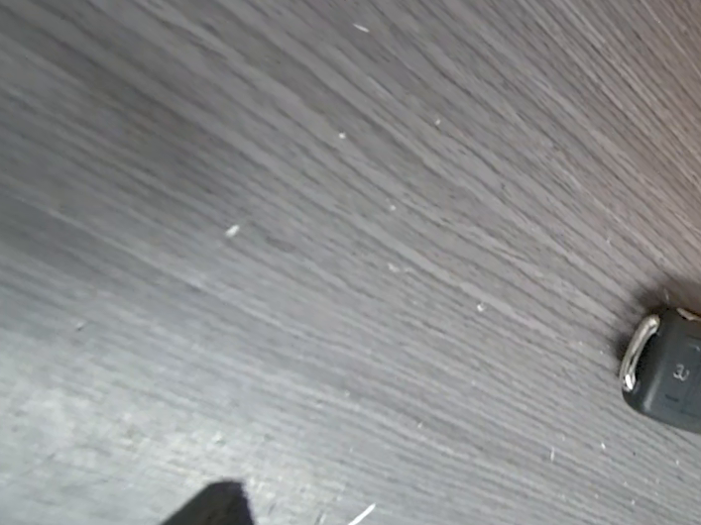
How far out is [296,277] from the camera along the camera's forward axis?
160 mm

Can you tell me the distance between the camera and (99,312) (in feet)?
0.49

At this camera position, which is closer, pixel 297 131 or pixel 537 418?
pixel 297 131

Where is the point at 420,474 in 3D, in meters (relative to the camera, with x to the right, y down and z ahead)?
(0.021, 0.053, 0.191)

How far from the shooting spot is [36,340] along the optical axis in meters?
0.15

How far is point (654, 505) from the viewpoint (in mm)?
233

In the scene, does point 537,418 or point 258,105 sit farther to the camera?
point 537,418

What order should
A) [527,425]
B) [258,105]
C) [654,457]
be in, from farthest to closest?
[654,457] > [527,425] > [258,105]

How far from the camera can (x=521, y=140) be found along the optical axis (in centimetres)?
16.5

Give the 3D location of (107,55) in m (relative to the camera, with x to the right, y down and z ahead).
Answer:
(-0.041, -0.036, 0.133)

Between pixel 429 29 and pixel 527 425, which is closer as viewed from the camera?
pixel 429 29

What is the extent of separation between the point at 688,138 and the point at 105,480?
165mm

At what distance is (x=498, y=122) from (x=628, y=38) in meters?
0.04

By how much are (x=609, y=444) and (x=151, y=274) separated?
0.15 m

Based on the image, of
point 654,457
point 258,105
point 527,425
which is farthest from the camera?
point 654,457

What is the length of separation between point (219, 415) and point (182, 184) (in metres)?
0.05

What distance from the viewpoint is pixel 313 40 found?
0.465ft

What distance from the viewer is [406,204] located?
0.530 feet

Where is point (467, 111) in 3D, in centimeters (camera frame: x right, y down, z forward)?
(2.8, -3.4, 15.7)

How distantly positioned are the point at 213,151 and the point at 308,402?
61 millimetres

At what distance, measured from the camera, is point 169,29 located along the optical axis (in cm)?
13.4

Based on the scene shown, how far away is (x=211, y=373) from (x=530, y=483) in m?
0.10

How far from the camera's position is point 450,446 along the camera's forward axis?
0.19 m
